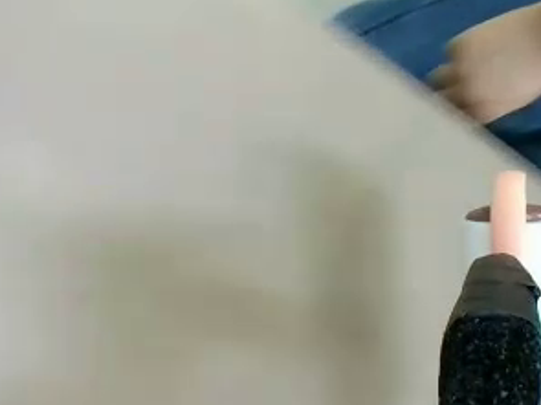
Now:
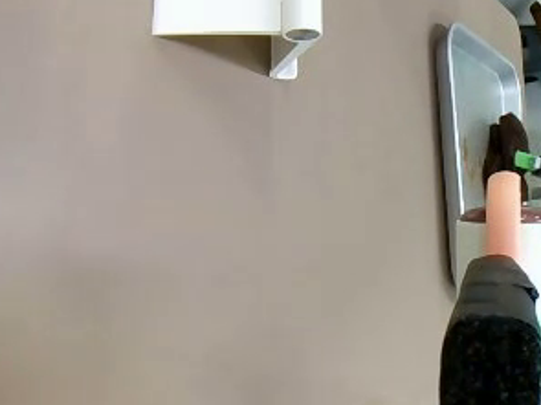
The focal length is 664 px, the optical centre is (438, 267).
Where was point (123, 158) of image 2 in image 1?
out of view
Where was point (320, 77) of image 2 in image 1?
out of view
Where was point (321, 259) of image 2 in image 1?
out of view
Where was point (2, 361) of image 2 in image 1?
out of view
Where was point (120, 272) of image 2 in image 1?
out of view
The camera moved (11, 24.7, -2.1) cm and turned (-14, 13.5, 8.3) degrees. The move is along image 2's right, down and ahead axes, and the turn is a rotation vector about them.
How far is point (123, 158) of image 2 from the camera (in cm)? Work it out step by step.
Same point in image 1: out of view, so can't triangulate
Depth by eye ≈ 36.5 cm
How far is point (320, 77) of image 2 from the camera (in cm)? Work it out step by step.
Same point in image 1: out of view, so can't triangulate
Depth by eye ≈ 56.5 cm
